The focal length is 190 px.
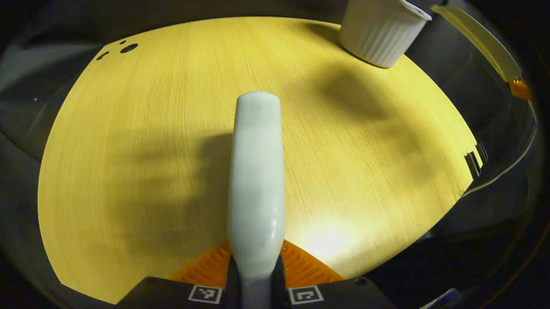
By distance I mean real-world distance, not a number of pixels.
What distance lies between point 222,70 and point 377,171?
0.305 meters

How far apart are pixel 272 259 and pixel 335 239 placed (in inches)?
4.90

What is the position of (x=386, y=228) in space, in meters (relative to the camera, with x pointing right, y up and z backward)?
(0.152, -0.109, -0.202)

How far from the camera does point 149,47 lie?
0.990 feet

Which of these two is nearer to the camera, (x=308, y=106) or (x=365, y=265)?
(x=365, y=265)

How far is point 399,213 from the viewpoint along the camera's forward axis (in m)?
0.214

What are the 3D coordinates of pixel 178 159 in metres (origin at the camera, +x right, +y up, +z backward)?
(-0.115, -0.007, -0.204)

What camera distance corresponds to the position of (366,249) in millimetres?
186

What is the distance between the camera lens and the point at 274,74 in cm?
29.3

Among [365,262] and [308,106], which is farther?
[308,106]

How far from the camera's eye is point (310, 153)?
232mm

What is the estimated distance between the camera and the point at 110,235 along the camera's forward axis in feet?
0.465

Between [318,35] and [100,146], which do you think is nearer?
[100,146]

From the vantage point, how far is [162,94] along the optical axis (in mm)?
244

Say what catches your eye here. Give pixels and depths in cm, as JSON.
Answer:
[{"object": "small broom", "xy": [256, 175], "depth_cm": 11.2}]

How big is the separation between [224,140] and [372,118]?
0.801 feet

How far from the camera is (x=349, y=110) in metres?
0.282

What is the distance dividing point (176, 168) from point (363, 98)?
1.075ft
